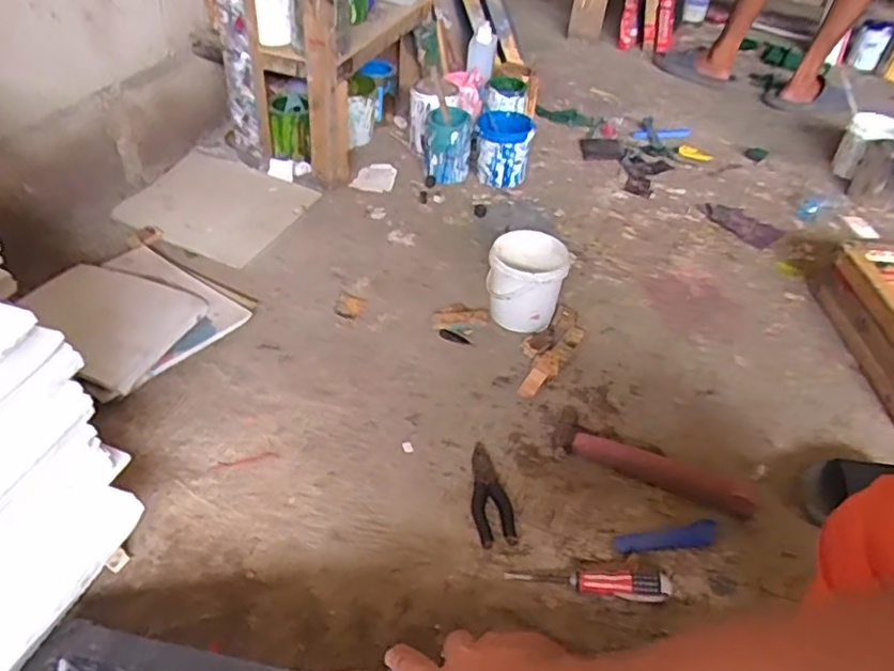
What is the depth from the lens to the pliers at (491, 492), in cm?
82.8
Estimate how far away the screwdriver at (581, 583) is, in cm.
74.2
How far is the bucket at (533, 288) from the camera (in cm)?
107.9
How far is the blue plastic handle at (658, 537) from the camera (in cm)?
79.3
